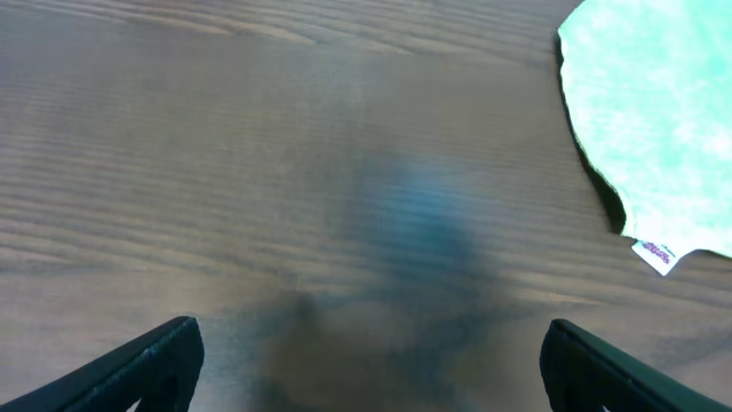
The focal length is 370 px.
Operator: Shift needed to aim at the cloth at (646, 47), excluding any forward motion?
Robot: The offset is 9.1 inches right and 2.2 inches up.
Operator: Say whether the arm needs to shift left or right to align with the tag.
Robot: Right.
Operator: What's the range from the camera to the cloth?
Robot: I'd say 12.1 inches.
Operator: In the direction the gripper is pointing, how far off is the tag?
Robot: 4.3 inches along the approach axis.
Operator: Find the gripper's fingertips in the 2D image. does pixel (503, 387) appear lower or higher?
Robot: In the 2D image, pixel (503, 387) appears lower than the gripper's fingertips.
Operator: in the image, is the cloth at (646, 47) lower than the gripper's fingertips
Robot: No.
